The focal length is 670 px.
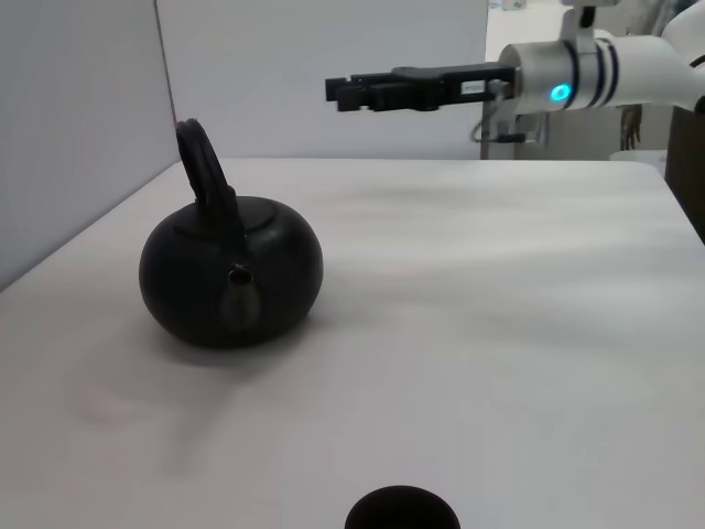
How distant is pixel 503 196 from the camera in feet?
2.387

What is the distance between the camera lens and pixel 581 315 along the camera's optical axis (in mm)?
502

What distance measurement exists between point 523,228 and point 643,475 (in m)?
0.327

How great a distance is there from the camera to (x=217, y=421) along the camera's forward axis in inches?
16.39

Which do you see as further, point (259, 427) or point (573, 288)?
point (573, 288)

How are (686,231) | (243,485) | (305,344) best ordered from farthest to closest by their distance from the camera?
(686,231) → (305,344) → (243,485)

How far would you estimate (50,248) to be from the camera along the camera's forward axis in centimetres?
65.7

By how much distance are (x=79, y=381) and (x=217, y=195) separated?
0.161m

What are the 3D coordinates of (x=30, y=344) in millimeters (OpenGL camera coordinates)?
(-237, -58, -510)

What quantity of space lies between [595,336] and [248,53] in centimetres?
56.9

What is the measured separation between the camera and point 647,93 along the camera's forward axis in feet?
1.591

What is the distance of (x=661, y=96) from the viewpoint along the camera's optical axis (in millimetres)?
488

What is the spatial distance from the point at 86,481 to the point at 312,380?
148mm

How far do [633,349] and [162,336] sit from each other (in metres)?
0.338

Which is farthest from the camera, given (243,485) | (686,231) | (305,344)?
(686,231)

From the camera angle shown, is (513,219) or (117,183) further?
(117,183)

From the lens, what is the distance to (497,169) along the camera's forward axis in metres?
0.811

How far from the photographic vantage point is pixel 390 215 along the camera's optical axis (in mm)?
698

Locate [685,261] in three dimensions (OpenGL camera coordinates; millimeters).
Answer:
(287, 5, -571)

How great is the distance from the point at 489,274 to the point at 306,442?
24.5 cm

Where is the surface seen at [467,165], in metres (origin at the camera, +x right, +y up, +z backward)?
(0.150, 0.125, -0.825)

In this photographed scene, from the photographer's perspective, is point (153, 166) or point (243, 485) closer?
point (243, 485)

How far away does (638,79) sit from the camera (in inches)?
18.76
